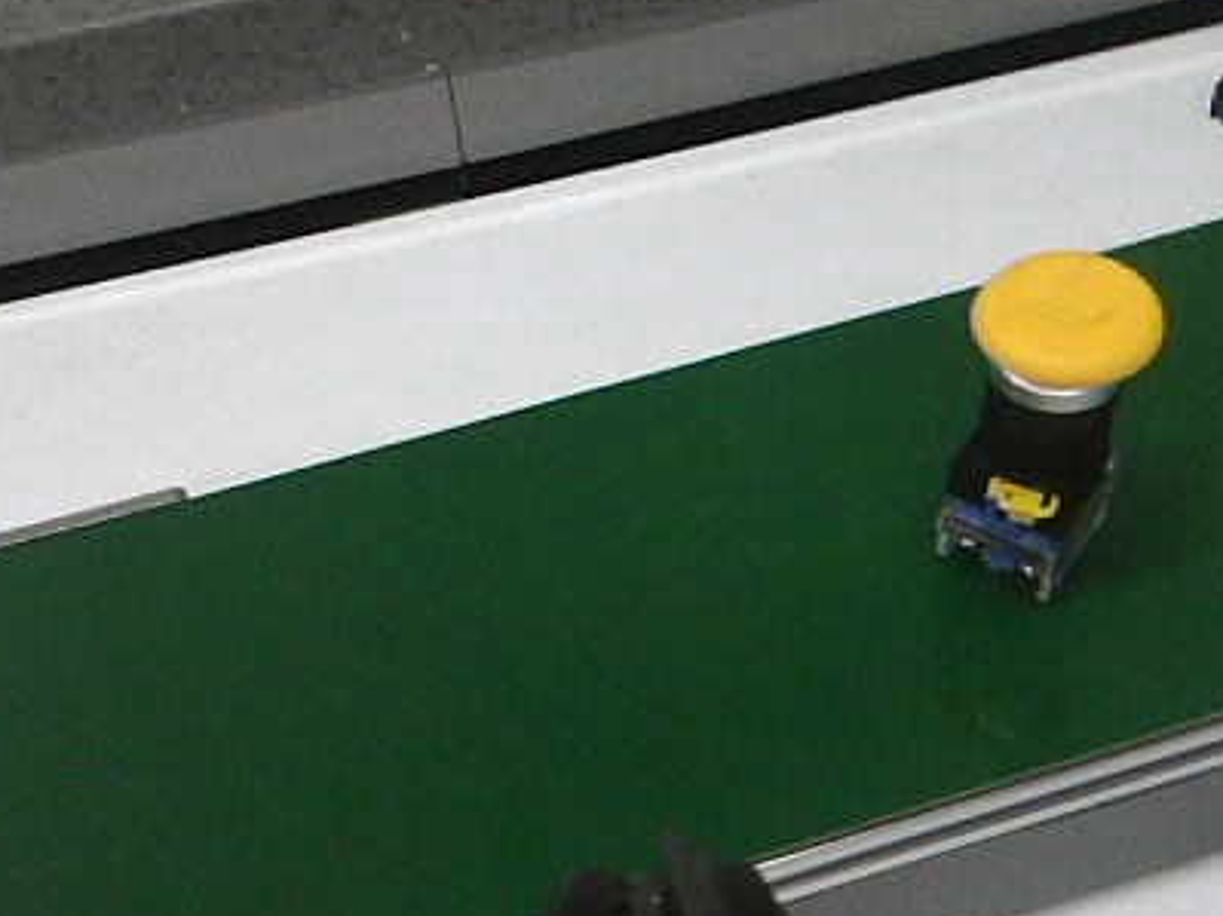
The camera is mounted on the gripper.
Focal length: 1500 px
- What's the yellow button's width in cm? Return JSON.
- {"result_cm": 3.5}
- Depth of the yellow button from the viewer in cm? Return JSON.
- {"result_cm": 29.1}
